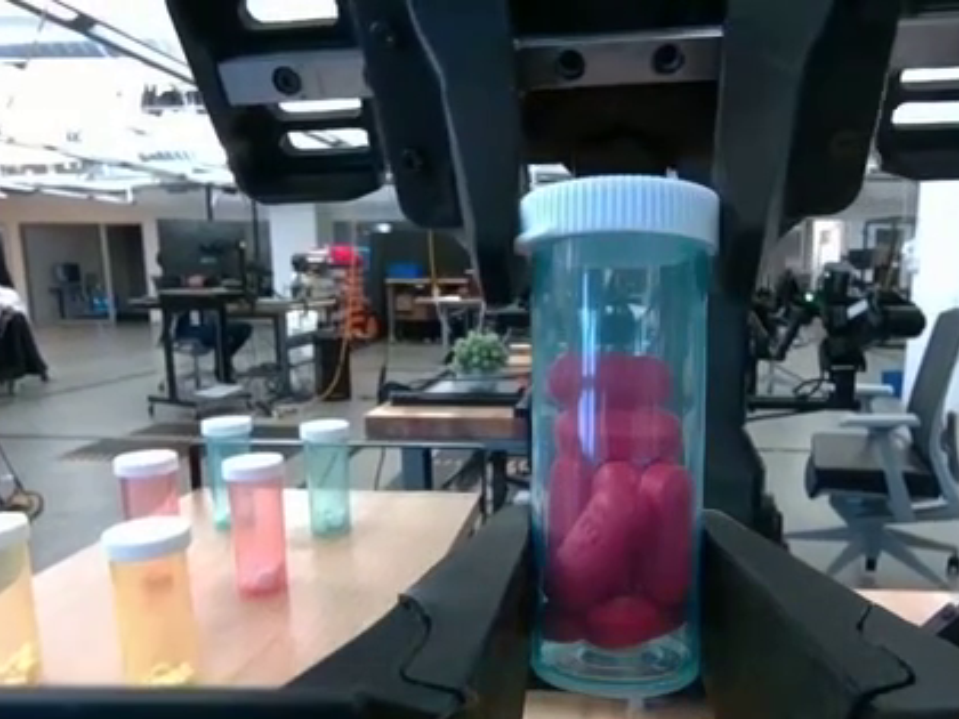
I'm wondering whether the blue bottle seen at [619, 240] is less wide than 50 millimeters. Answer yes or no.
yes
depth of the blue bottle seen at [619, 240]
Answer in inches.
4 inches
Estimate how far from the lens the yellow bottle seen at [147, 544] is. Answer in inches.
9 inches
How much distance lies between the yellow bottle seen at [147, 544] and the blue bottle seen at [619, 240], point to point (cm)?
21 centimeters
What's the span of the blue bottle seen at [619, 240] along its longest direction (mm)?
65 millimeters
